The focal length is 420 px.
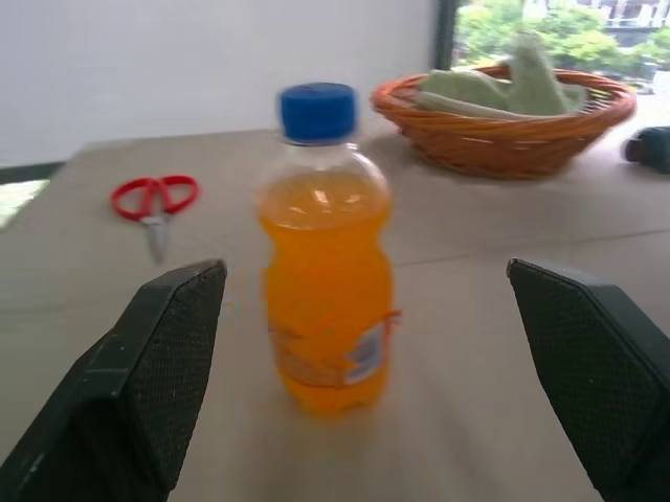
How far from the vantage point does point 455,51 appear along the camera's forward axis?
0.687 m

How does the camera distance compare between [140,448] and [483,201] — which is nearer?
[140,448]

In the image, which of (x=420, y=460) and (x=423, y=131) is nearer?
(x=420, y=460)

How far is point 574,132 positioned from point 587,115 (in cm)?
1.8

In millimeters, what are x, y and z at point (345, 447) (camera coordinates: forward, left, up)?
(169, -5, -80)

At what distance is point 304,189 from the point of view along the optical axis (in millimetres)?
144

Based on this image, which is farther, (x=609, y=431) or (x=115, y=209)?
(x=115, y=209)

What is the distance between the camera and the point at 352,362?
0.541 feet

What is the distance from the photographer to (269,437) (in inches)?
6.83

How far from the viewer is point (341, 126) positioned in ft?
0.452

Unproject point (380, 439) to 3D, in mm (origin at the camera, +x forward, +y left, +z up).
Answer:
(171, -19, -78)

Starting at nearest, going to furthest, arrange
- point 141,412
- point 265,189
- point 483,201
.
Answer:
point 141,412, point 265,189, point 483,201

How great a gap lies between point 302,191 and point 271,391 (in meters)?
0.101

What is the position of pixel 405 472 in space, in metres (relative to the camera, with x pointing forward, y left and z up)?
(0.159, -0.027, -0.085)

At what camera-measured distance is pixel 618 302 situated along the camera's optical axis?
71mm

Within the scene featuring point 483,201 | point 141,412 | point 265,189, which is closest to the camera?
point 141,412

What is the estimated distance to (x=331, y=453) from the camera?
0.167 metres

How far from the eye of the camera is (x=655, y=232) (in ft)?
0.977

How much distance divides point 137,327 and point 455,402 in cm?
15.6

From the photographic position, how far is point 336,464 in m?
0.163

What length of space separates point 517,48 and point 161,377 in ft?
1.652

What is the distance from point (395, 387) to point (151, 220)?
0.870 ft

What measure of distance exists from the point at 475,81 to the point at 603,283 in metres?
0.436
